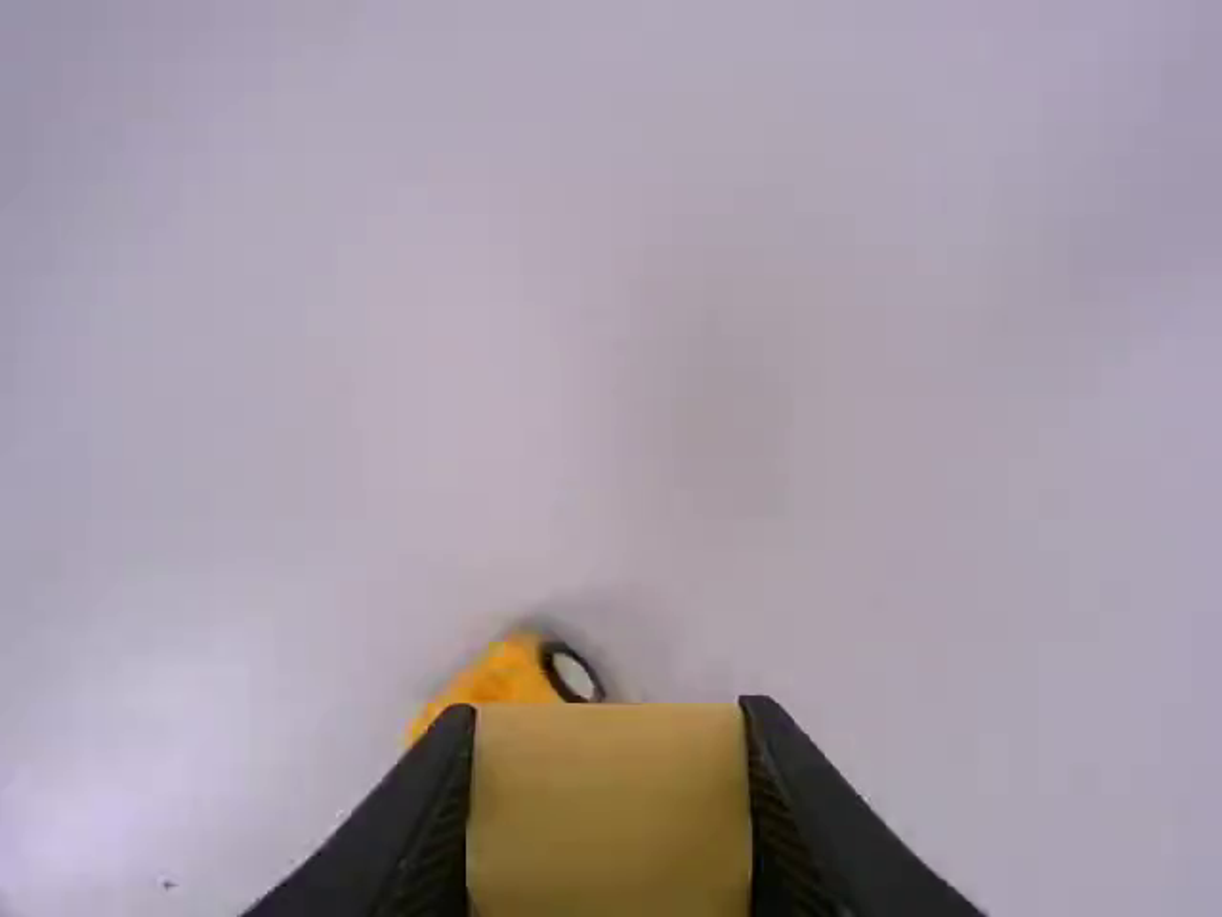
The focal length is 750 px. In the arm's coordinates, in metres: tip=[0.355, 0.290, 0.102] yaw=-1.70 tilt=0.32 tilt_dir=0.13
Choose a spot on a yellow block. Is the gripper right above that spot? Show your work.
Yellow block: at (610, 812)
Going straight down, the gripper lands at: (618, 742)
Error right in the image: about 0.000 m
Error up in the image: about -0.002 m
Image right, in the arm's axes = (cos(yaw), sin(yaw)) = (cos(-1.70), sin(-1.70)) = (-0.129, -0.992)
Image up, in the arm's axes = (-sin(yaw), cos(yaw)) = (0.992, -0.129)
Move = error right * image right + error up * image up = 0.000 * (-0.129, -0.992) + (-0.002) * (0.992, -0.129) = (-0.002, 0.000) m
Target = tip + move = (0.355, 0.290) + (-0.002, 0.000) = (0.353, 0.290) m
Distance to move = sqrt((-0.002)^2 + 0.000^2) = 0.002 m
Lined up (within 0.02 m)? 0.002 < 0.02, so yes
